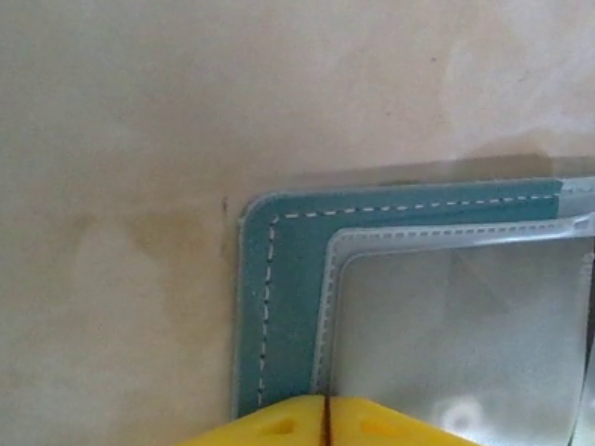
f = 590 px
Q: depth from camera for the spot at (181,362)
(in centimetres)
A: ~8.4 cm.
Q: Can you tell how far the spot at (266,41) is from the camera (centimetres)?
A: ~7.4 cm.
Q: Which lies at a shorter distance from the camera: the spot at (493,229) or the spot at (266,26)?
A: The spot at (266,26).
